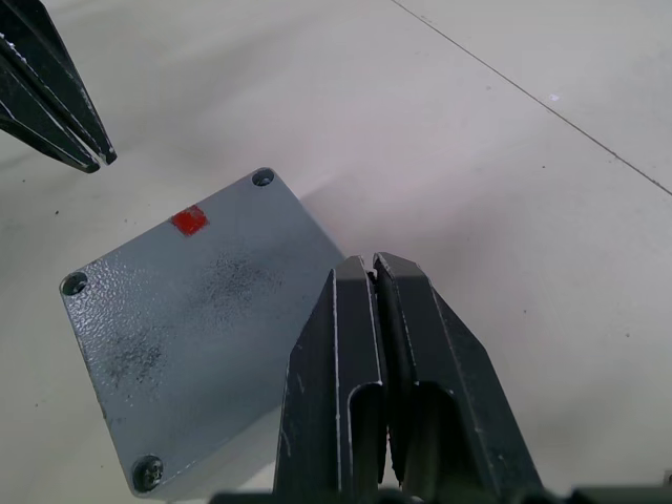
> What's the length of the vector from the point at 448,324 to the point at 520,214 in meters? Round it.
0.13
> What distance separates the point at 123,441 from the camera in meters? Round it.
0.10
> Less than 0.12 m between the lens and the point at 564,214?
No.
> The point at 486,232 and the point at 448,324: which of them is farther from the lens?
point at 486,232
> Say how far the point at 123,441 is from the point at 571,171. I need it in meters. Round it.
0.21
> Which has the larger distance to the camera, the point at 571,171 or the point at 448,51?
point at 448,51
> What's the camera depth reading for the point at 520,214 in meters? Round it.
0.18
